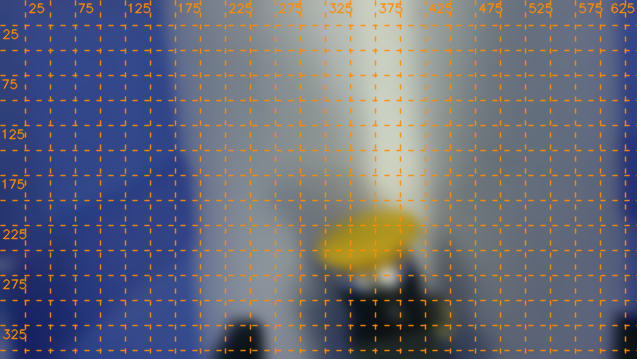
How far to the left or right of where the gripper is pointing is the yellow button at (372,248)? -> left by 1.9 cm
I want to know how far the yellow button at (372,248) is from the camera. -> approximately 20.3 cm
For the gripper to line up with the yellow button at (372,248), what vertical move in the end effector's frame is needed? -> up by 0.9 cm
